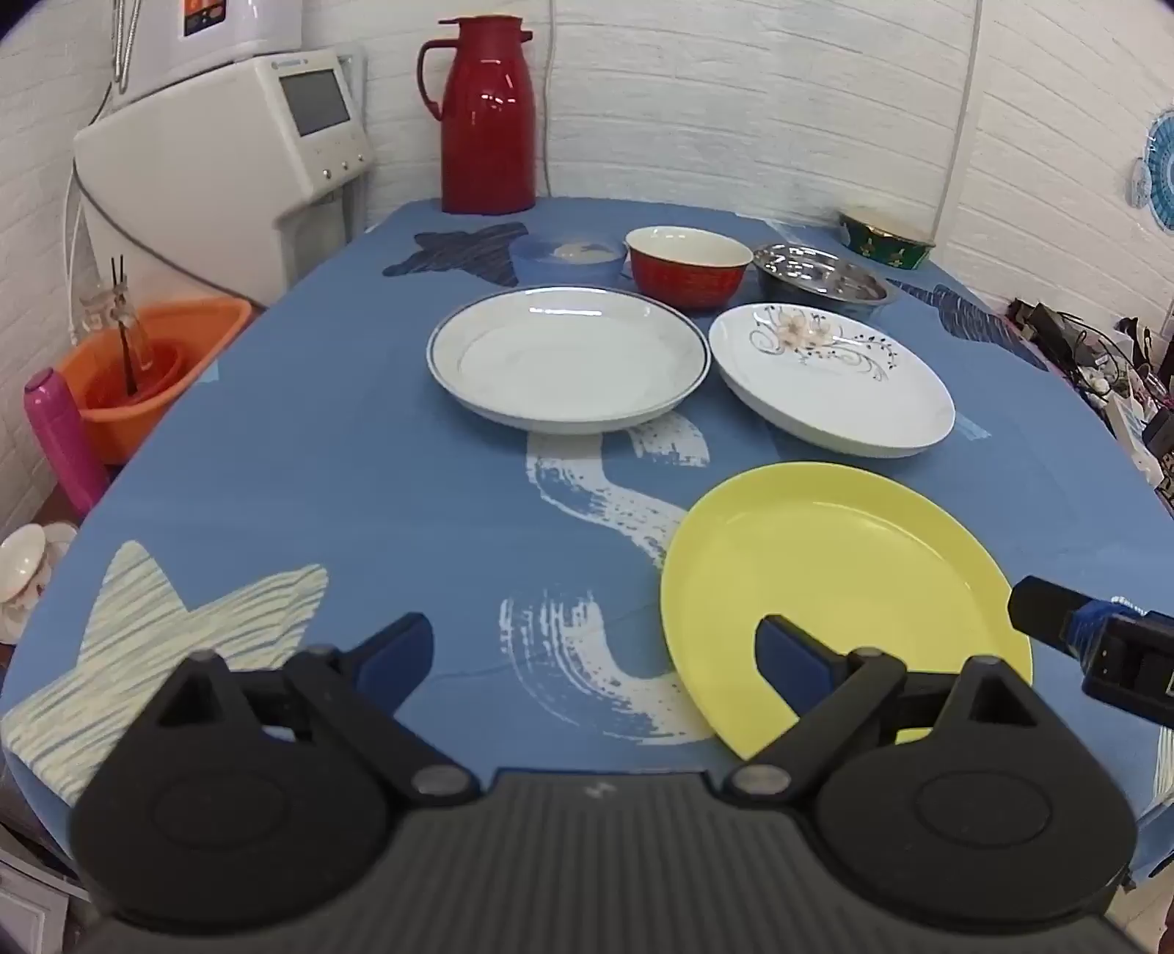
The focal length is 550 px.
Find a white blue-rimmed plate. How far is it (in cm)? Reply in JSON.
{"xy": [569, 360], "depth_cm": 35.5}
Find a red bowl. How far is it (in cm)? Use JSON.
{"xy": [688, 265], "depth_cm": 39.1}
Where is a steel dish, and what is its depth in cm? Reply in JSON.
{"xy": [820, 274], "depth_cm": 48.0}
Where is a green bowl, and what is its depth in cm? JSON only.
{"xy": [885, 239], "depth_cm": 64.1}
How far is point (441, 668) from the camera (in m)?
0.200
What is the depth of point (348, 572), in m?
0.228
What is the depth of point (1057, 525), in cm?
28.5
